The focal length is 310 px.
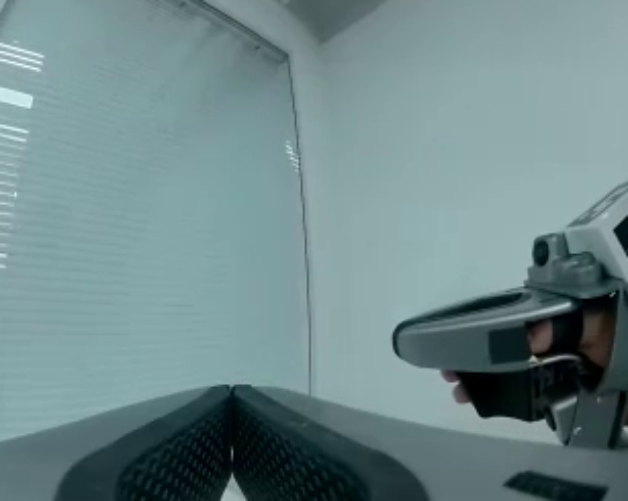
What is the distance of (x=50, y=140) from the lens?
539mm

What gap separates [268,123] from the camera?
1.200m

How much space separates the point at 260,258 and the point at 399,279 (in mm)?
527

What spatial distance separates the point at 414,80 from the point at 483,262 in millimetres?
827

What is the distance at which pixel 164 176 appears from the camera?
31.03 inches

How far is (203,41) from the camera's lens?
997 mm

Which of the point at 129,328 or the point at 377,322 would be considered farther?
the point at 377,322

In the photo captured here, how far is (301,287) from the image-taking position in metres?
1.179

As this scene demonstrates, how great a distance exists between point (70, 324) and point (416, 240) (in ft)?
3.735

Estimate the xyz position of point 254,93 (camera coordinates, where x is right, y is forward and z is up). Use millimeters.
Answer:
(-219, 1170, 650)

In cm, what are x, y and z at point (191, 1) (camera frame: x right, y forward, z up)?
(-42.6, 95.3, 100.4)

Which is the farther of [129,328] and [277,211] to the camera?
[277,211]

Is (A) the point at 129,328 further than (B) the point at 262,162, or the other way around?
(B) the point at 262,162

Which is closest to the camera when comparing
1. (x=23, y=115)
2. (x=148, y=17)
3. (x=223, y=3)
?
(x=23, y=115)

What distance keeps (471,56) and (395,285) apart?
0.991 m

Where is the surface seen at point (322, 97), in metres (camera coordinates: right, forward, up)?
(0.068, 1.514, 0.782)

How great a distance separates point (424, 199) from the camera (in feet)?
3.931

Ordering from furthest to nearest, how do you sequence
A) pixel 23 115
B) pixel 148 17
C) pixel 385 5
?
pixel 385 5 → pixel 148 17 → pixel 23 115

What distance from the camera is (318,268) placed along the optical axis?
1.230 m

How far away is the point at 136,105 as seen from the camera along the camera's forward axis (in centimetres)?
74.3

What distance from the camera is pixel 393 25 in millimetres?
1393

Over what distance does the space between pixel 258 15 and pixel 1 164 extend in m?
1.340

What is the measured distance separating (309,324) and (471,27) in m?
1.426
